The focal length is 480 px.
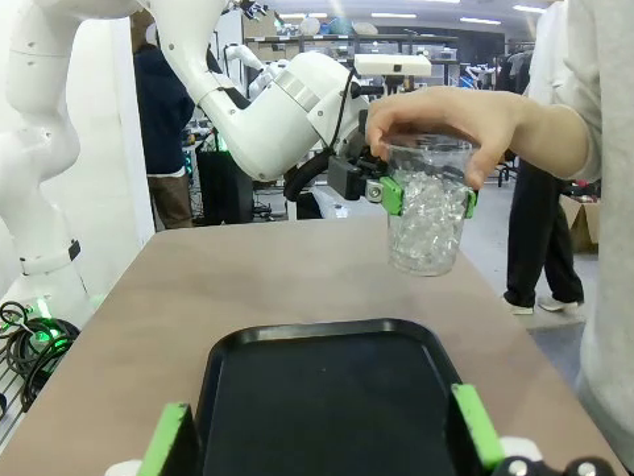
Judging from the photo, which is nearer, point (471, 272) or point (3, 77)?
point (471, 272)

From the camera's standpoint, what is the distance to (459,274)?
0.701 m

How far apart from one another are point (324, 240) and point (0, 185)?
570mm

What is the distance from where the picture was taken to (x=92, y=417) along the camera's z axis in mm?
425

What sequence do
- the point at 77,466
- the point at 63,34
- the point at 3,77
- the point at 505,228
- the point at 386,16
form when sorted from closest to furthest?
the point at 77,466 < the point at 63,34 < the point at 3,77 < the point at 505,228 < the point at 386,16

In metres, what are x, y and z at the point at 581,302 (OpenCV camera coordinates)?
(1.434, 0.331, 2.311)

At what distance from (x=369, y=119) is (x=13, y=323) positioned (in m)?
0.683

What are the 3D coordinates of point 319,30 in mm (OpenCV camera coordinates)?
(69, -2566, 5604)

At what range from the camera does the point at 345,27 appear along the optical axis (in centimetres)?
553.4

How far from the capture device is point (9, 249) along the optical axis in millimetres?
1880

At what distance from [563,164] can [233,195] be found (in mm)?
2763

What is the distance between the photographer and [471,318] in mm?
579

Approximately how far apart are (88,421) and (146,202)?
5.570 feet

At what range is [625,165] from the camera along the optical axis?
37.3 cm

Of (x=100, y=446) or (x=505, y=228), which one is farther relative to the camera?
(x=505, y=228)

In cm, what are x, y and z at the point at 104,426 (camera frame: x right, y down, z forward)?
(-20.5, 18.4, 41.2)

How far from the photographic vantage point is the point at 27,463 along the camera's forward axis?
0.355m

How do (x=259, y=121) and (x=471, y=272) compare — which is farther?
(x=471, y=272)

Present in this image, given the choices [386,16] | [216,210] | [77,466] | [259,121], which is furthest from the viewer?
[386,16]

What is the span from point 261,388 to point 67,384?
0.228 metres

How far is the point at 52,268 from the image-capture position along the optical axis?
0.766 metres

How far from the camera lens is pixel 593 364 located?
441mm

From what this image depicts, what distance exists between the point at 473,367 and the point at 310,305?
24.2cm
